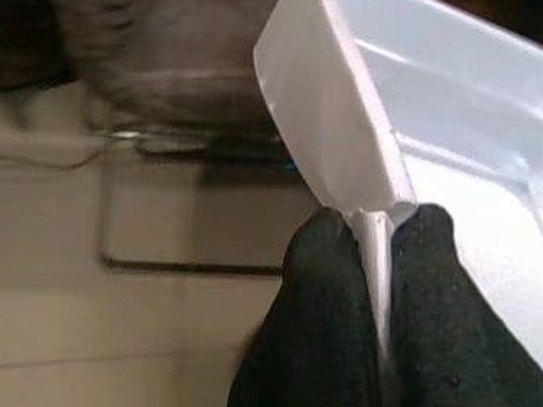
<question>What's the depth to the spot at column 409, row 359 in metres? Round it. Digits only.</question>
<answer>0.06</answer>
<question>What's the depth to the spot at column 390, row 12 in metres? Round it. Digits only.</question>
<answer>0.15</answer>
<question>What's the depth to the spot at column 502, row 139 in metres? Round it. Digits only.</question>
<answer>0.18</answer>
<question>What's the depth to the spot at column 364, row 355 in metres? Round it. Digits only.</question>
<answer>0.06</answer>
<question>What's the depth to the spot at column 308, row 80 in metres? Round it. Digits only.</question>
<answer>0.12</answer>
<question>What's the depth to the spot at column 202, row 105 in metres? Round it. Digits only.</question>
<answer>0.94</answer>
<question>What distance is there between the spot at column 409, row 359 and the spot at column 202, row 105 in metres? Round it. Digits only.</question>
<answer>0.91</answer>
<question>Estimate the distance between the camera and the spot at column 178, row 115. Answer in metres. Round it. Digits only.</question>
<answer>0.96</answer>
